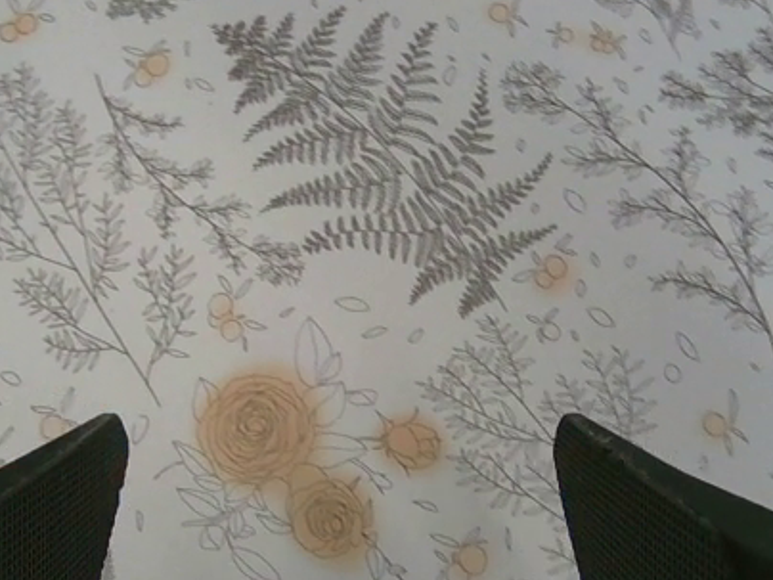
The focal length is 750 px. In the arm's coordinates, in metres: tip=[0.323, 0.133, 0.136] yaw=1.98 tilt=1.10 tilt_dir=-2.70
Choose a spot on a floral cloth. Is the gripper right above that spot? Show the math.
Floral cloth: pixel (402, 156)
Where the gripper would land: (363, 466)
Gap right in the image ≈ 0.015 m
Gap up in the image ≈ 0.117 m
Image right, in the arm's axes = (cos(yaw), sin(yaw)) = (cos(1.98), sin(1.98)) = (-0.398, 0.917)
Image up, in the arm's axes = (-sin(yaw), cos(yaw)) = (-0.917, -0.398)
Move = gap right × image right + gap up × image up = 0.015 × (-0.398, 0.917) + 0.117 × (-0.917, -0.398) = (-0.113, -0.033) m
New position = tip + move = (0.323, 0.133) + (-0.113, -0.033) = (0.210, 0.100) m
Length of the move = √((-0.113)² + (-0.033)²) = 0.118 m
Lined up (within 0.02 m)? 0.118 ≥ 0.02, so no
